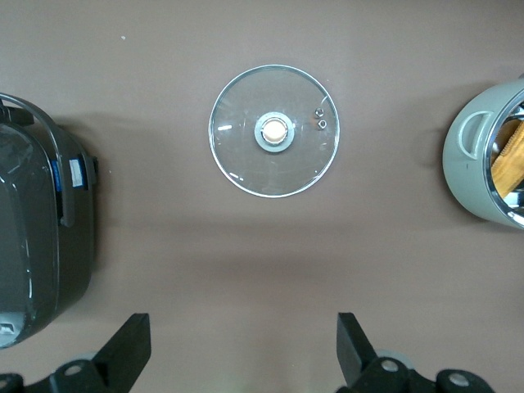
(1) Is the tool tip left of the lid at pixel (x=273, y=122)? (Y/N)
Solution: Y
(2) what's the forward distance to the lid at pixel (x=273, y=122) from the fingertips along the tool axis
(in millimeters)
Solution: 395
